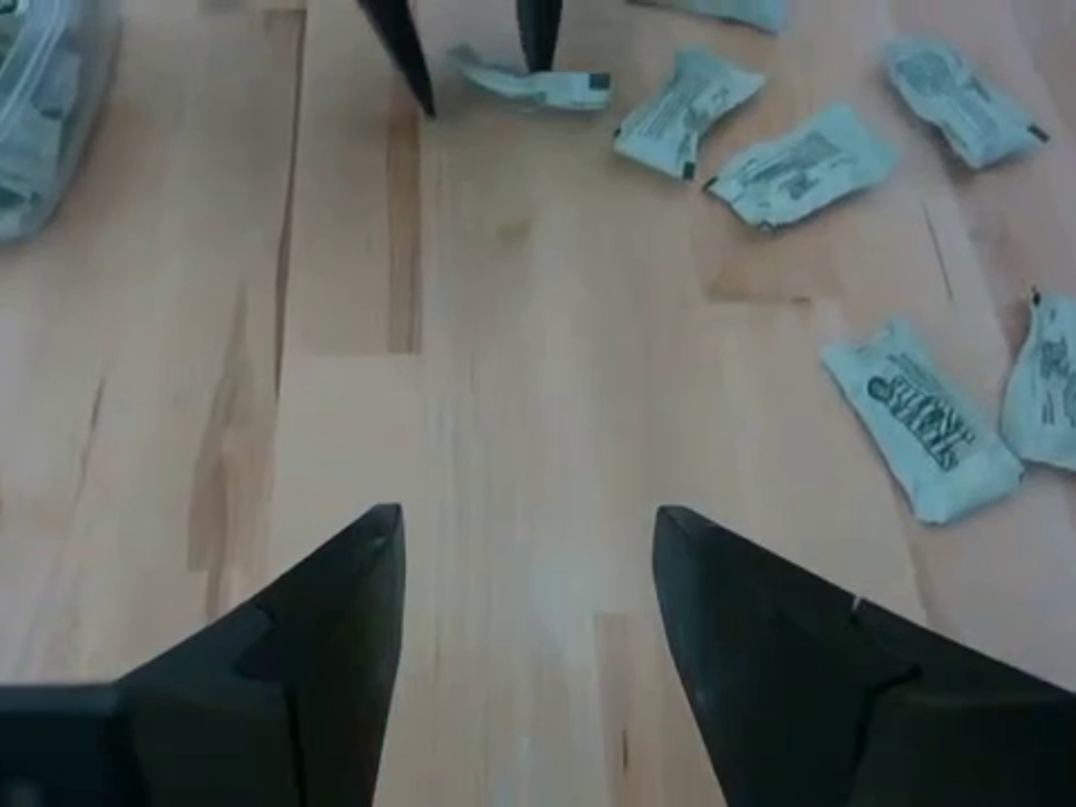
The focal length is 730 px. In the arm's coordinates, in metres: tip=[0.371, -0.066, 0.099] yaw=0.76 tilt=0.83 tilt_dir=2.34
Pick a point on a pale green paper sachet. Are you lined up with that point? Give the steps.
Pale green paper sachet: pixel (956, 467)
Going straight down, the gripper lands at: (509, 642)
Error right in the image ≈ 0.123 m
Error up in the image ≈ 0.044 m
Image right, in the arm's axes = (cos(yaw), sin(yaw)) = (cos(0.76), sin(0.76)) = (0.725, 0.689)
Image up, in the arm's axes = (-sin(yaw), cos(yaw)) = (-0.689, 0.725)
Move = error right × image right + error up × image up = 0.123 × (0.725, 0.689) + 0.044 × (-0.689, 0.725) = (0.059, 0.117) m
Goal = tip + move = (0.371, -0.066) + (0.059, 0.117) = (0.430, 0.051) m
Distance to move = √(0.059² + 0.117²) = 0.131 m
Lined up (within 0.02 m)? 0.131 ≥ 0.02, so no
